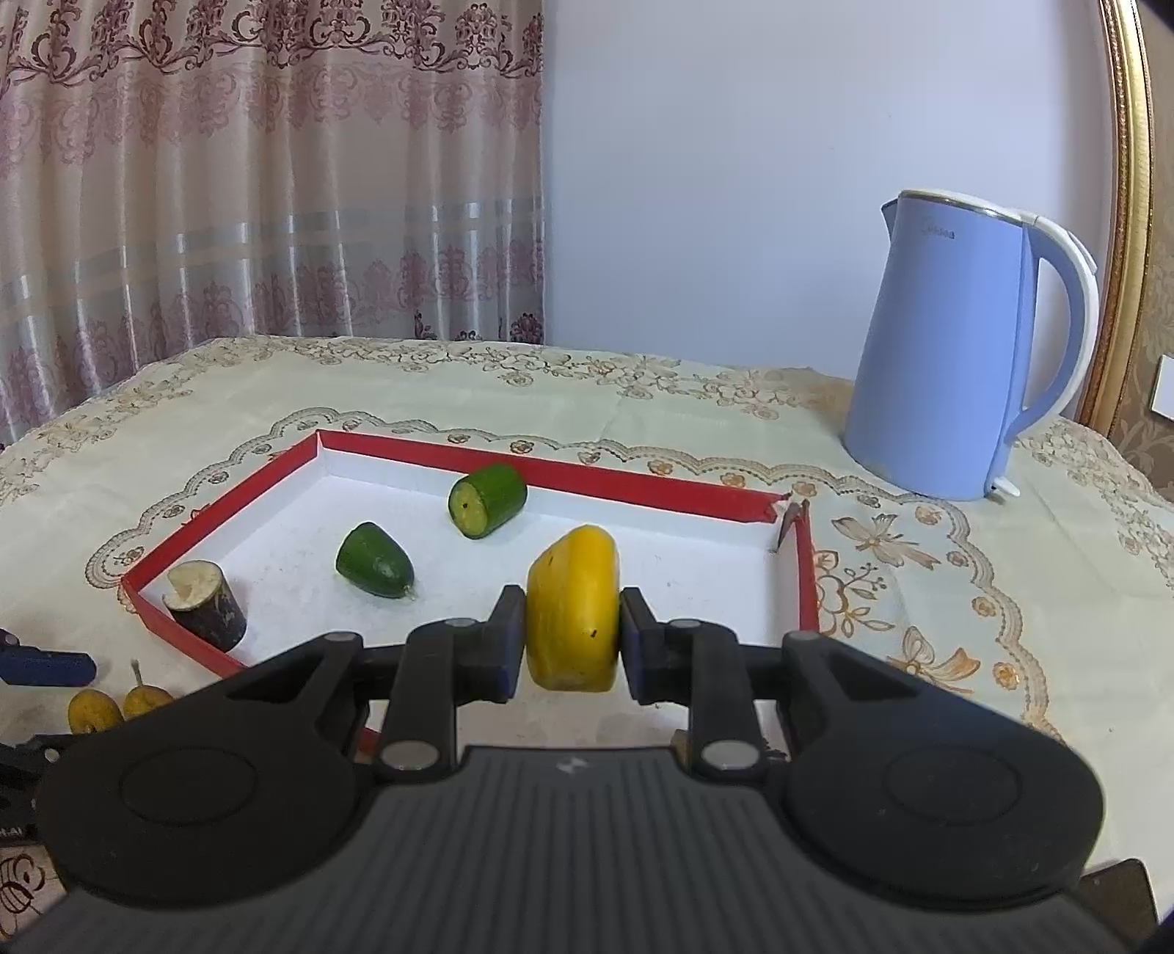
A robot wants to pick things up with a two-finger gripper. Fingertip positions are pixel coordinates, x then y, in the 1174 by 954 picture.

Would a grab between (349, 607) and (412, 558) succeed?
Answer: Yes

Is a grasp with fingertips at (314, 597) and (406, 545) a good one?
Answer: Yes

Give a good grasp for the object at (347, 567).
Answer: [[329, 575], [431, 587]]

